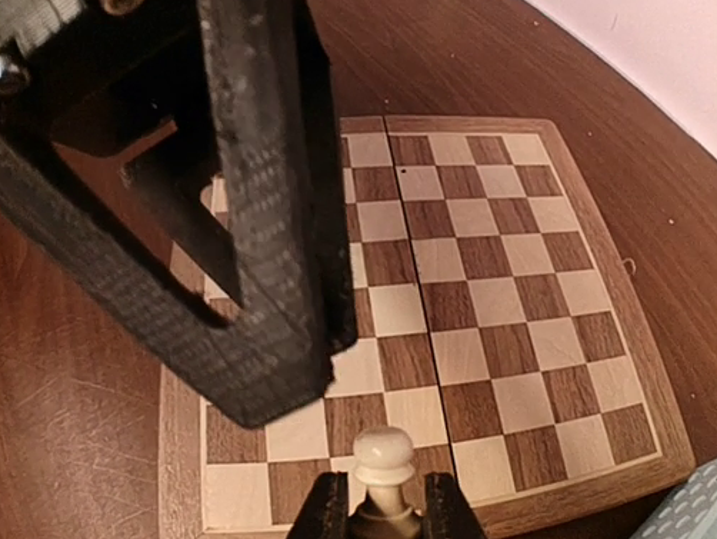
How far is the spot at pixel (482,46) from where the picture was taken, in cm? 46.5 cm
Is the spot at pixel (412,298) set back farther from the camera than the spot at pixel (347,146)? no
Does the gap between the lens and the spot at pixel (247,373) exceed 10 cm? no
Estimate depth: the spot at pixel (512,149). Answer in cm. 34.1 cm
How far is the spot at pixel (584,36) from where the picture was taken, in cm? 52.4 cm
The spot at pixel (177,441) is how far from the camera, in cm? 21.9 cm
